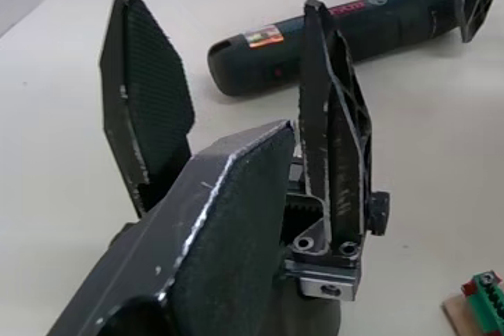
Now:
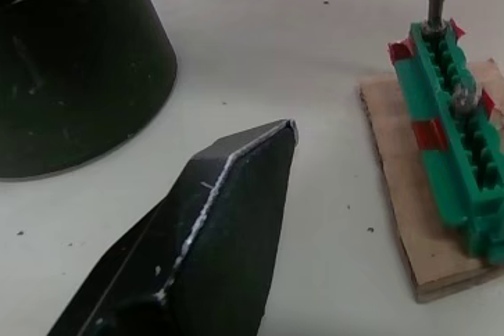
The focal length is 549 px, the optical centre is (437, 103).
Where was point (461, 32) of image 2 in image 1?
[499, 279]
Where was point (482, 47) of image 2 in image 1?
[503, 274]
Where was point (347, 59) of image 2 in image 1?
[432, 287]
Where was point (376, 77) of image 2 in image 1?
[452, 299]
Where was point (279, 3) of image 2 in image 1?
[383, 250]
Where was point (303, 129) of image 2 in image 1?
[420, 335]
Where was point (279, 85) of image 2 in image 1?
[399, 308]
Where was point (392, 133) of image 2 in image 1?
[470, 335]
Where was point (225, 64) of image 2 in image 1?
[365, 296]
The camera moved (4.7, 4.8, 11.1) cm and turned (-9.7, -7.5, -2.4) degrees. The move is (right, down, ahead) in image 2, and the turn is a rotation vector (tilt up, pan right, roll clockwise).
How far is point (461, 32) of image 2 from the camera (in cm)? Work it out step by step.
Same point in image 1: (499, 279)
Lens distortion: small
Corrected for the turn = (499, 279) rotated by (9.7, 7.5, 2.4) degrees = (564, 187)
Shift in y = 187 - 32 = 155 px
Pixels from centre = 187 - 103 = 84 px
Depth = (focal length * move down - pixels from centre * move ahead) / shift = (549 * 4.8 - 84 * 11.1) / 155 = (2635.2 - 932.4) / 155 = 1702.8 / 155 = 11.0 cm
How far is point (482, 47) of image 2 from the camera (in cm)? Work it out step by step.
Same point in image 1: (503, 274)
Lens distortion: small
Corrected for the turn = (503, 274) rotated by (9.7, 7.5, 2.4) degrees = (568, 183)
Shift in y = 183 - 47 = 136 px
Pixels from centre = 183 - 103 = 80 px
Depth = (focal length * move down - pixels from centre * move ahead) / shift = (549 * 4.8 - 80 * 11.1) / 136 = (2635.2 - 888) / 136 = 1747.2 / 136 = 12.8 cm
